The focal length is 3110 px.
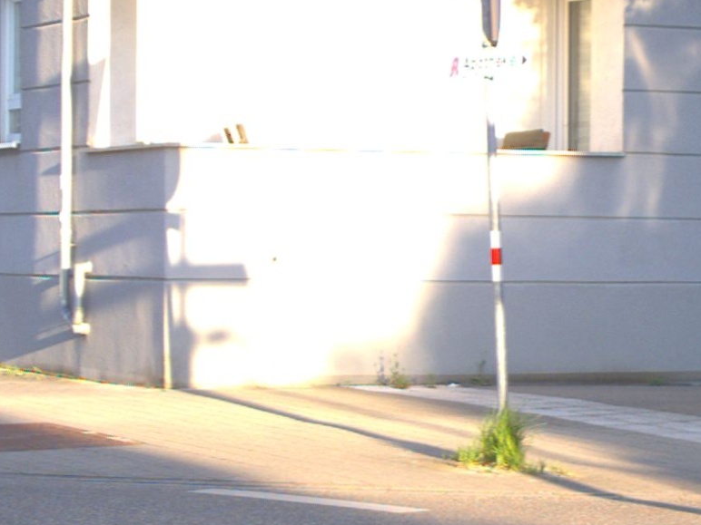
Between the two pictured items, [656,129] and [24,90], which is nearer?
[656,129]

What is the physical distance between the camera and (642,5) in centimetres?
2445

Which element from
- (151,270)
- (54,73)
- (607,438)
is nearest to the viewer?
(607,438)

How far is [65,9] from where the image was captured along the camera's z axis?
25.1 meters

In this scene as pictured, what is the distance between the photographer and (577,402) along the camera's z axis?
2359cm

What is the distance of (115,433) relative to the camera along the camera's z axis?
20597 millimetres

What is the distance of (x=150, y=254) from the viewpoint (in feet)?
76.3

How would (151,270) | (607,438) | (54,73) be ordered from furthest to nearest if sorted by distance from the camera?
(54,73) → (151,270) → (607,438)

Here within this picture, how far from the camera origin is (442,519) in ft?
52.8

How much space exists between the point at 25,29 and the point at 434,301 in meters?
4.96

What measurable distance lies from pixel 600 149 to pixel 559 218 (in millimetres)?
1880

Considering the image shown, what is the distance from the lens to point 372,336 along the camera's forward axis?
76.2 feet

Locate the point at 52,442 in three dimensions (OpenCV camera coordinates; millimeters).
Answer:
(-1935, 1155, 20139)

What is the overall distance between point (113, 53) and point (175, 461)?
5.93 metres

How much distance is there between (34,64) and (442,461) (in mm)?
8647

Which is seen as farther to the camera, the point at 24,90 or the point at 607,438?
the point at 24,90

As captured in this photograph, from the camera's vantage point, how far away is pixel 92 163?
24300 mm

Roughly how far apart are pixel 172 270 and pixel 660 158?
164 inches

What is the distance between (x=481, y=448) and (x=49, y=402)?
469cm

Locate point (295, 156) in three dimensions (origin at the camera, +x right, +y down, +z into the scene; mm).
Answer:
(-438, -837, 24697)

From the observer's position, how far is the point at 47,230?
83.8ft

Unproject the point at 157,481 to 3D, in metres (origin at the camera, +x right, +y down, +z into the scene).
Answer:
(-1.10, 1.24, 17.74)
